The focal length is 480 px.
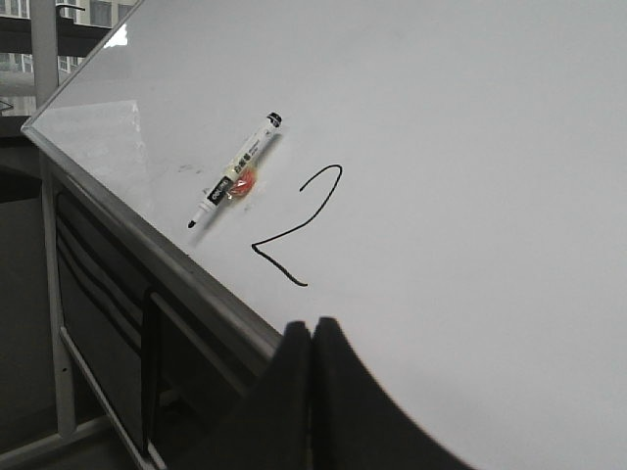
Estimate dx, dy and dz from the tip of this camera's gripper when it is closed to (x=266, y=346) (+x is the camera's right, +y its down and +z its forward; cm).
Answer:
(-3.7, 5.7, 23.2)

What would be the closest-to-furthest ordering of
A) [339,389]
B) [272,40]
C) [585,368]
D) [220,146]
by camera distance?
[339,389] → [585,368] → [220,146] → [272,40]

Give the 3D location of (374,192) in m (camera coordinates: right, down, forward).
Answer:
(0.046, -0.026, 0.386)

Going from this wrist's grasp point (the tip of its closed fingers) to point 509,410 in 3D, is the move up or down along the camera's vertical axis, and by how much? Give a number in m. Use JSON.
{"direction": "down", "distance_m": 0.069}

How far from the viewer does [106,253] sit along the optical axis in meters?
0.722

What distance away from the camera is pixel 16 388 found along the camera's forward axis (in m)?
1.080

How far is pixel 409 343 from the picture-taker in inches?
12.10

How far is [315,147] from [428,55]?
0.434 feet

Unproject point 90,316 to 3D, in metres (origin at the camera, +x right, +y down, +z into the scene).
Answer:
(-0.393, 0.160, 0.838)

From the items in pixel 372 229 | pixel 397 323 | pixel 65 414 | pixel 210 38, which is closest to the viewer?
pixel 397 323

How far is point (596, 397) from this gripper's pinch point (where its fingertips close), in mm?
198

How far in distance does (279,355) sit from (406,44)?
431 millimetres

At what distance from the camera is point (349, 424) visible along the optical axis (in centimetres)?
7.1

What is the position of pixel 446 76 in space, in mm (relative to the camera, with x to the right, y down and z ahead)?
(111, -127, 416)

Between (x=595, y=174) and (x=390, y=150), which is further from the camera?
(x=390, y=150)

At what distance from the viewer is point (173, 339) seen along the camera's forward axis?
62.4cm

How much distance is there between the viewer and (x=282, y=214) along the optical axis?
424 mm

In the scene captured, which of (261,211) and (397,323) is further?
(261,211)

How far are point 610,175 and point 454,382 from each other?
161mm

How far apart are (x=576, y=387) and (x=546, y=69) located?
237mm

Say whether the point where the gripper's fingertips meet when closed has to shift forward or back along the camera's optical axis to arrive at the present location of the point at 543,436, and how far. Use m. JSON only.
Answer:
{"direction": "forward", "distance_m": 0.131}

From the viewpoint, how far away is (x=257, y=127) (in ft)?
1.681

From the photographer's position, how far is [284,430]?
0.227 feet

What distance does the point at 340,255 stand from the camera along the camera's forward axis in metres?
0.370

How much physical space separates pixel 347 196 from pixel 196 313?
6.92 inches

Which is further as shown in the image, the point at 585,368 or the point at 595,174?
the point at 595,174

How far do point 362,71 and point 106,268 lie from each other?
0.484 meters
